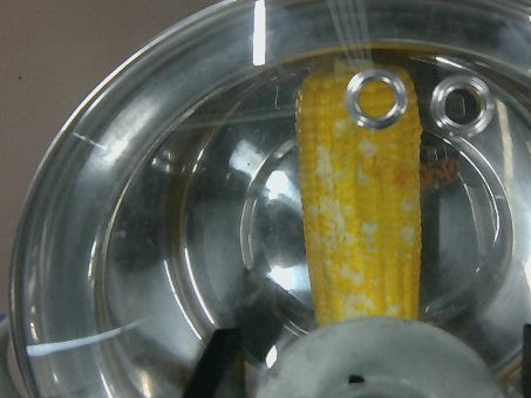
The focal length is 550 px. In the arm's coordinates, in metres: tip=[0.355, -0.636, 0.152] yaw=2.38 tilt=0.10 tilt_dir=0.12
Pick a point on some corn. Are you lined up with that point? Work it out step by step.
Corn: at (359, 171)
Going straight down, the gripper lands at: (380, 344)
Error right in the picture ~ -0.008 m
Error up in the picture ~ 0.040 m
Picture right, in the arm's axes = (cos(yaw), sin(yaw)) = (cos(2.38), sin(2.38)) = (-0.724, 0.690)
Picture up, in the arm's axes = (-sin(yaw), cos(yaw)) = (-0.690, -0.724)
Move = error right * picture right + error up * picture up = -0.008 * (-0.724, 0.690) + 0.040 * (-0.690, -0.724) = (-0.022, -0.034) m
Goal = tip + move = (0.355, -0.636) + (-0.022, -0.034) = (0.333, -0.670) m
Length of the move = sqrt((-0.022)**2 + (-0.034)**2) = 0.040 m
Lined up (within 0.02 m)? 0.040 >= 0.02, so no
